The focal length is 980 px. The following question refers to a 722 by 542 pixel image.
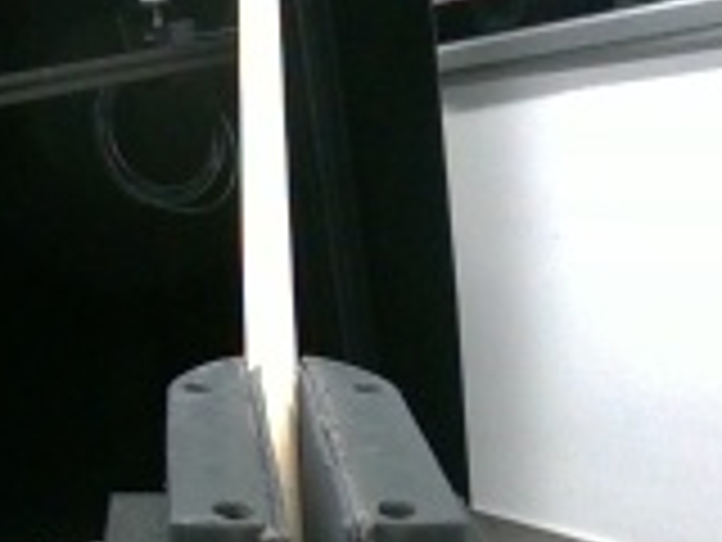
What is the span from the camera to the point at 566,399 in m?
1.79

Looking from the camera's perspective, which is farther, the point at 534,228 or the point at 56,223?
the point at 534,228

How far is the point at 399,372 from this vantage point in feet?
5.42

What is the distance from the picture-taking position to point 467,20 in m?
1.69

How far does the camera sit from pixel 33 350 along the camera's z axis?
139.1 centimetres

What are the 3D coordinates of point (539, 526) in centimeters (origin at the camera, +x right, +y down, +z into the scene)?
(33.0, 48.7, 190.4)

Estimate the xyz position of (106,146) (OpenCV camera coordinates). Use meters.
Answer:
(-0.385, -0.187, 1.459)

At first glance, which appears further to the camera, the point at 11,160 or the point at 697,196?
the point at 697,196

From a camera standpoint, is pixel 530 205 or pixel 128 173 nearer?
pixel 128 173

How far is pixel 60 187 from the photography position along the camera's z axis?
55.35 inches

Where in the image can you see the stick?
(263, 110)

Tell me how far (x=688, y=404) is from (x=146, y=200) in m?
0.91

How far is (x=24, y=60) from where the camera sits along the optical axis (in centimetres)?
133.6

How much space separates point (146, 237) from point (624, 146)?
0.74 meters

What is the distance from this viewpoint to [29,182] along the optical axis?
1.37 meters

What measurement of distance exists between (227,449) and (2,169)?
1.35m

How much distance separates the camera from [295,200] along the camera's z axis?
1586 millimetres

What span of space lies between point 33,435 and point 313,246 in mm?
528
